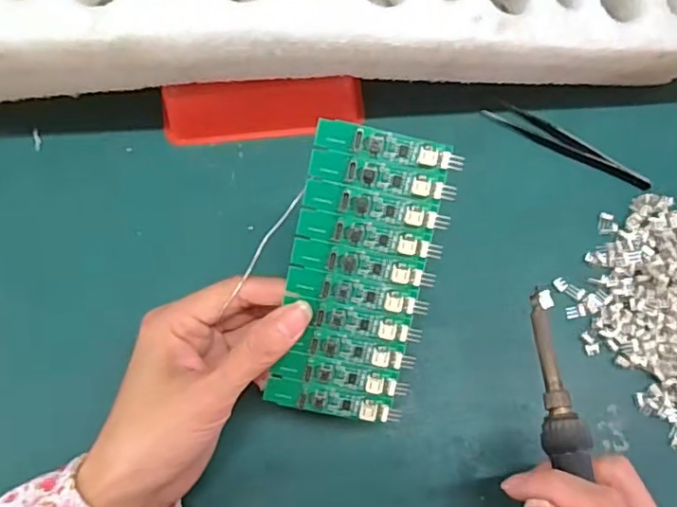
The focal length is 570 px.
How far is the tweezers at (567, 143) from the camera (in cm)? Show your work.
Edges: (498, 109), (651, 188)
Actual span parallel to the image plane ≈ 11.4 cm
Span in the image = √((651 − 498)² + (188 − 109)²) = 172 px
Distance = focal length × actual span ÷ span in the image = 570 × 11.4 ÷ 172 = 37.8 cm
